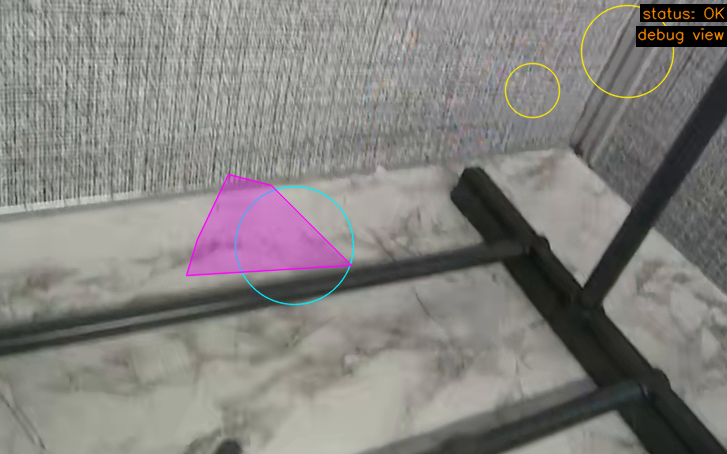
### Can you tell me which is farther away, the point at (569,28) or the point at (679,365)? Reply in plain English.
The point at (569,28) is deeper.

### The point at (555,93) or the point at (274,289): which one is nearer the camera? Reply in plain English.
I'd say the point at (274,289).

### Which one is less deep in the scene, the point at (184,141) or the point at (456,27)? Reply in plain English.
I'd say the point at (184,141).

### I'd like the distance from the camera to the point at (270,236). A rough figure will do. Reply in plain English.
I'd say 59 centimeters.

